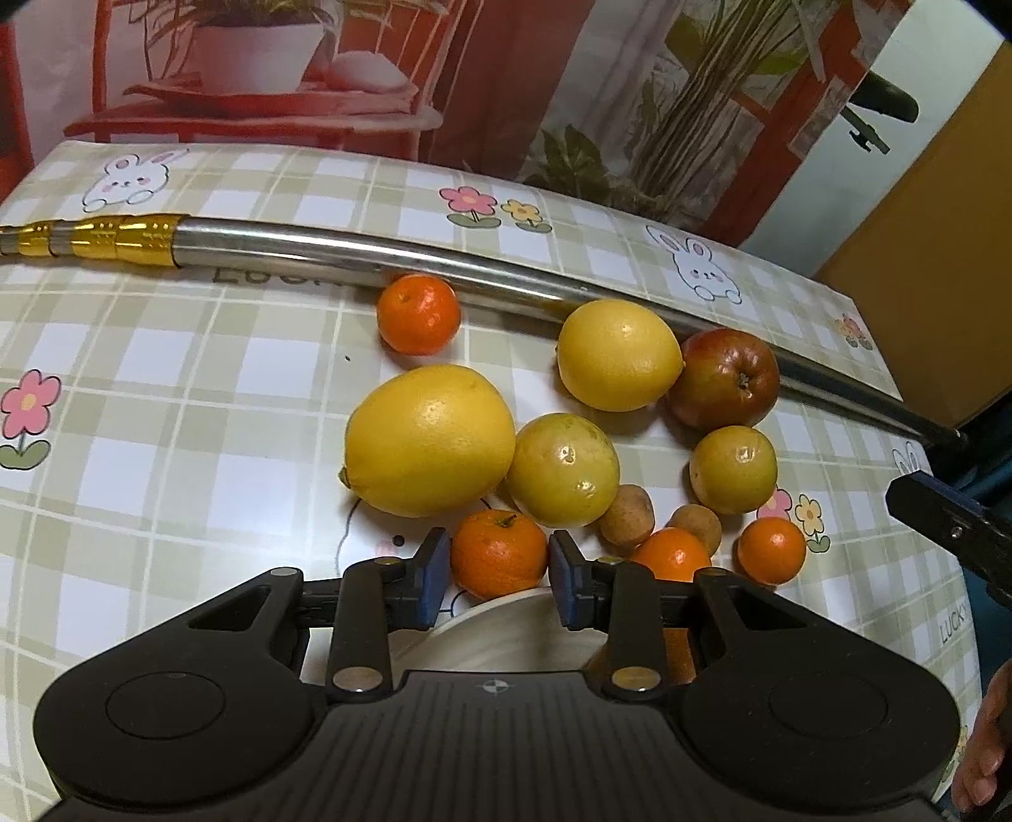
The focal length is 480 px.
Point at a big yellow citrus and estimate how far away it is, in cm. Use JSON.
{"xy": [431, 440], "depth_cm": 15.8}
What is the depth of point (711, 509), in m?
0.225
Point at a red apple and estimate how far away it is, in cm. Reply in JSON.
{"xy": [728, 377], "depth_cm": 22.3}
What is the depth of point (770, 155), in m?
0.534
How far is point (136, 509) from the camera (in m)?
0.149
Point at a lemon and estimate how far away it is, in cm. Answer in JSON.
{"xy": [617, 355], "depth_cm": 21.8}
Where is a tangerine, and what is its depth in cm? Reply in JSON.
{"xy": [500, 555], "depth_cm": 15.7}
